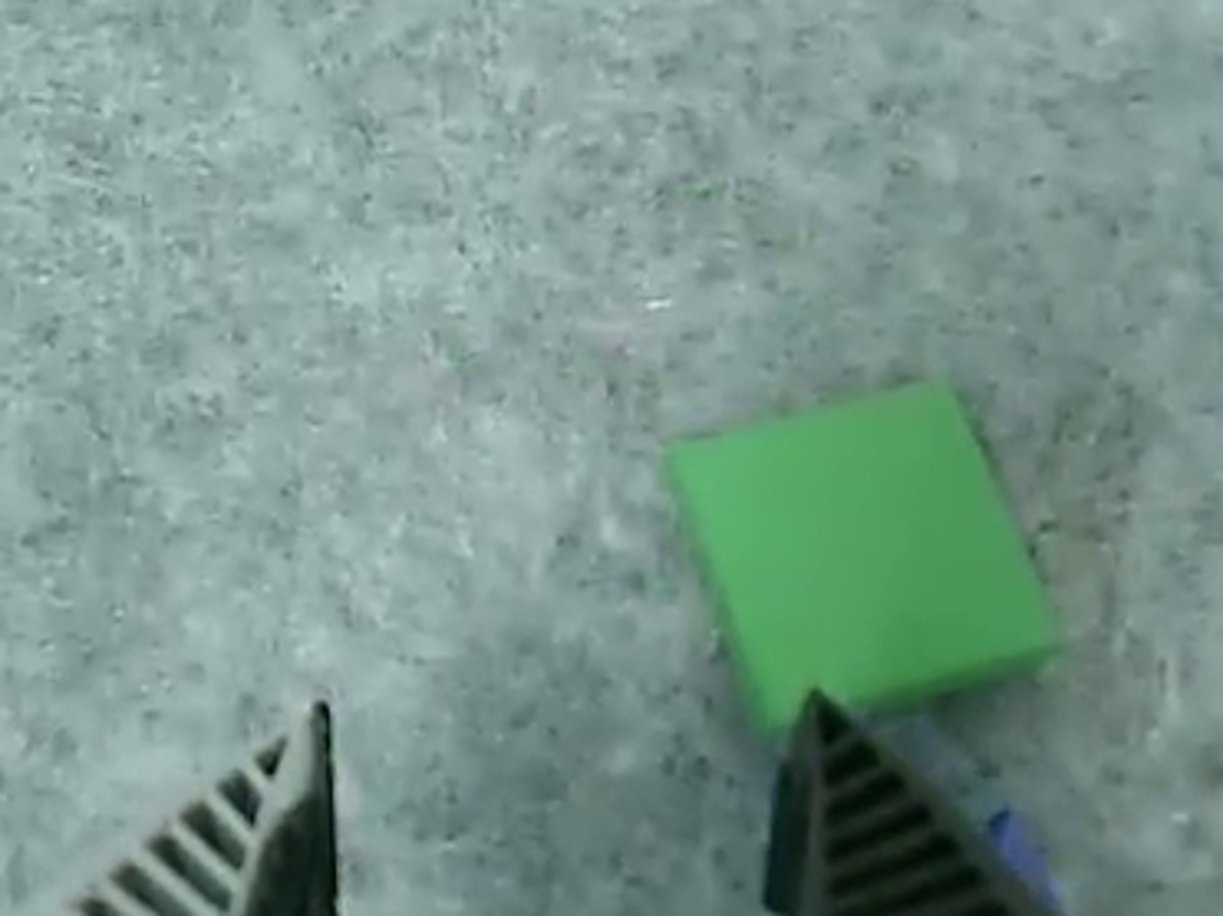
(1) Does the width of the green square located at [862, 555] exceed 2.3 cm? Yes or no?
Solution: Yes.
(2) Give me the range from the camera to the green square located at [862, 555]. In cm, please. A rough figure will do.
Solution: Approx. 17 cm.
